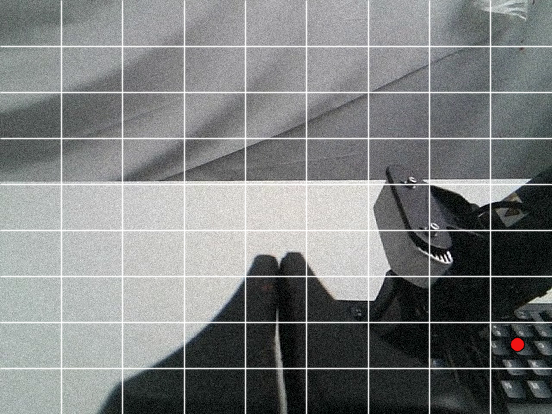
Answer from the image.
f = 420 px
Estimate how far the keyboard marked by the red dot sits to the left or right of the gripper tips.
right 192 millimeters
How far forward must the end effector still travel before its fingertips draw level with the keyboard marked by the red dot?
175 millimeters
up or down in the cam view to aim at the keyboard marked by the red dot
down
